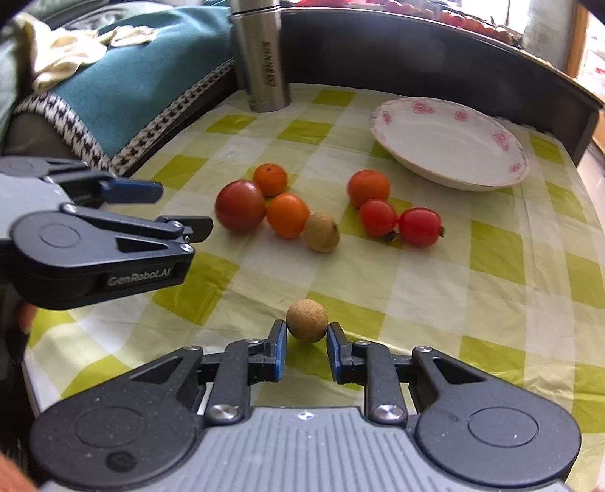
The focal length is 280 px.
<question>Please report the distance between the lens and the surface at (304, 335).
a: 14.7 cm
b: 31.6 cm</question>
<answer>a</answer>
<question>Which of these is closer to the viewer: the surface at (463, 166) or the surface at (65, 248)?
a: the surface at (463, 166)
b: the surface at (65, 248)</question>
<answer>b</answer>
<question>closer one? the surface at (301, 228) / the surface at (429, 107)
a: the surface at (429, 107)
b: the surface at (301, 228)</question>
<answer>b</answer>
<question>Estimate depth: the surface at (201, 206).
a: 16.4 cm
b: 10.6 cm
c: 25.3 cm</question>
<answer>c</answer>
